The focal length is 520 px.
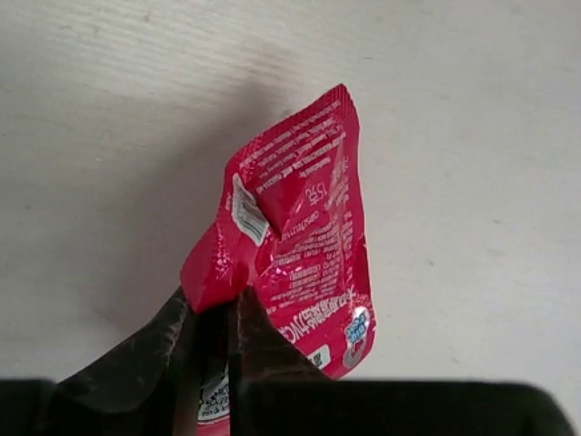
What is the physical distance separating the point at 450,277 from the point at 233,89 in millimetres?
128

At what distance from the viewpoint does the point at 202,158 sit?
0.168m

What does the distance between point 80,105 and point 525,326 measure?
22.9 centimetres

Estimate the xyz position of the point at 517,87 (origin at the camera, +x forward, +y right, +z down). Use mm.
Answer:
(222, 91, -53)

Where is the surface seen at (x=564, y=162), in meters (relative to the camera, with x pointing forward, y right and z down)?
(0.247, 0.122, -0.024)

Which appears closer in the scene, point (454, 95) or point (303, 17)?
point (303, 17)

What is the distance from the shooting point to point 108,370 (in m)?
0.082

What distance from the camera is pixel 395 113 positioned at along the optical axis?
198 mm

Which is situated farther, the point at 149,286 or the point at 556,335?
the point at 556,335

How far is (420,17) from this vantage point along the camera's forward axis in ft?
0.632

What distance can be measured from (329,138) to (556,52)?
0.446 ft

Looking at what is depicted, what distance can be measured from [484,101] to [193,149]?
121mm

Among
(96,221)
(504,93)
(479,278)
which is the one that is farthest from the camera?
(479,278)

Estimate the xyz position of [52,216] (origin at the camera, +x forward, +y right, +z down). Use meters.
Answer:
(0.151, -0.072, -0.001)

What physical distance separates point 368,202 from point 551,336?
143mm

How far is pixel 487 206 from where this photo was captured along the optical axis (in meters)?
0.232

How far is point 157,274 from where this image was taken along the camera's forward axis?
6.74 inches

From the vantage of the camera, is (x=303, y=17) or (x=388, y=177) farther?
(x=388, y=177)

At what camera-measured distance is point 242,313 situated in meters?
0.117

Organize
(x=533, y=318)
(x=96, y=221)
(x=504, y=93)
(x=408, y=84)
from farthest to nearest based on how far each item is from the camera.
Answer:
(x=533, y=318) → (x=504, y=93) → (x=408, y=84) → (x=96, y=221)

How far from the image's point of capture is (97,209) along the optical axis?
0.157 meters

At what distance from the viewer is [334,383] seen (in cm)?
3.5

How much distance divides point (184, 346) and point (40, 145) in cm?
8.2
